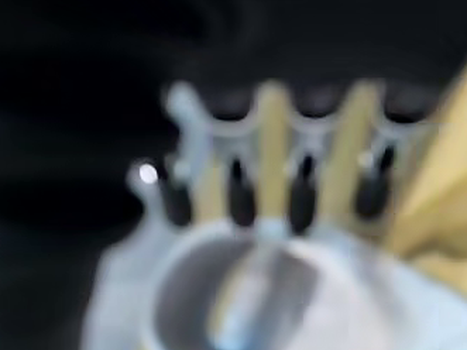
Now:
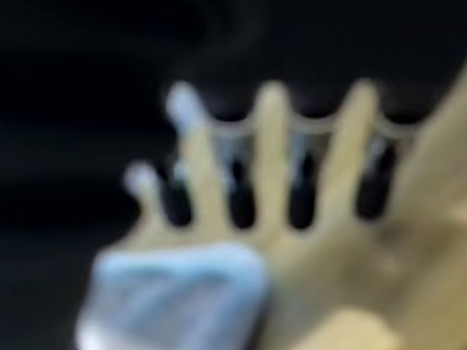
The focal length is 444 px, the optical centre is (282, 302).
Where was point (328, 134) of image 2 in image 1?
on the gripper
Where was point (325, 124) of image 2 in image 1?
on the gripper
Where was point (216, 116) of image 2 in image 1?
on the gripper
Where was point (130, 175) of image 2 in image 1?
on the gripper
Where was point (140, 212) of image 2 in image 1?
on the gripper
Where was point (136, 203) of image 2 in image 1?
on the gripper
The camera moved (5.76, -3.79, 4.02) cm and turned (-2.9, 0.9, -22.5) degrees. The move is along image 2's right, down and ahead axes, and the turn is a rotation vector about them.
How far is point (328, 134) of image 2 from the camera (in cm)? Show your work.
Match in image 1: it moves with the camera, so can't triangulate
Depth ≈ 10.3 cm
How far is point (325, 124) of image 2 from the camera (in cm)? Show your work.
Match in image 1: it moves with the camera, so can't triangulate
Depth ≈ 10.0 cm
